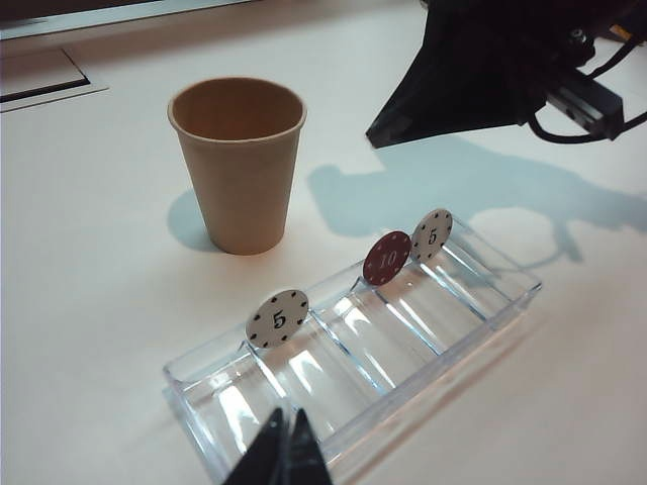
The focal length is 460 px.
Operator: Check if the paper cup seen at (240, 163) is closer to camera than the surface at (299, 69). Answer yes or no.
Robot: yes
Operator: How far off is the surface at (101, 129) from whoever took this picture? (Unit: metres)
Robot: 0.386 metres
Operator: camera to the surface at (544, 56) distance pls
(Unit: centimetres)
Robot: 22.3 centimetres
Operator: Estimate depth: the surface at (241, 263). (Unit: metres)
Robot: 0.295 metres
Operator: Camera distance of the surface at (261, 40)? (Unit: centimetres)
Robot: 54.7 centimetres
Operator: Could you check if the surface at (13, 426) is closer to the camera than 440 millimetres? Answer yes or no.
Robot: yes
